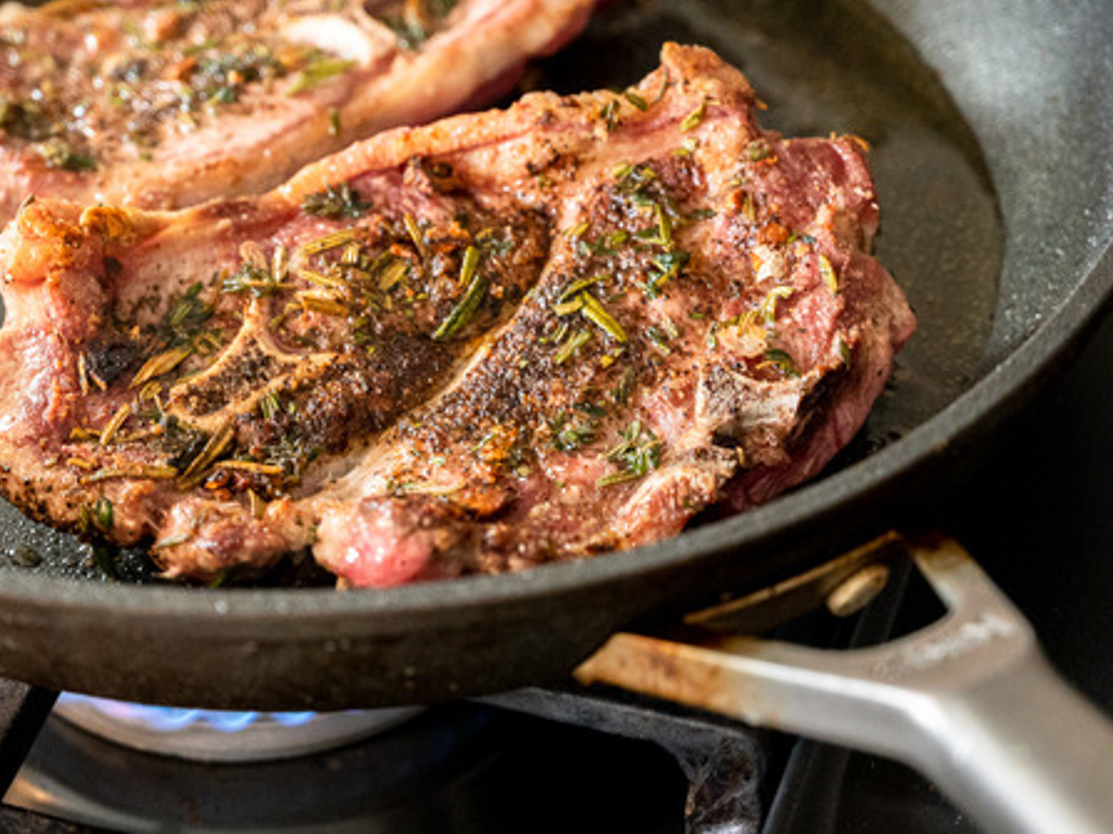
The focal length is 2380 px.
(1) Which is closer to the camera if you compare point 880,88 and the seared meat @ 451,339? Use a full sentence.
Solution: Comparing how far point 880,88 and the seared meat @ 451,339 are from the camera, the nearer is the seared meat @ 451,339.
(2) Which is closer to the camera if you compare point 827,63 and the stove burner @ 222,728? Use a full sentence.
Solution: Comparing how far point 827,63 and the stove burner @ 222,728 are from the camera, the nearer is the stove burner @ 222,728.
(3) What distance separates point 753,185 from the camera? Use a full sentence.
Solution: Point 753,185 is at a depth of 39.9 cm.
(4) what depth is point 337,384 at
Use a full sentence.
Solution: Looking through the camera, point 337,384 is about 38.5 cm away.
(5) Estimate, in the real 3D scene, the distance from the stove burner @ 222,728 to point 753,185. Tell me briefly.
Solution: Straight-line distance, the stove burner @ 222,728 to point 753,185: 12.7 cm.
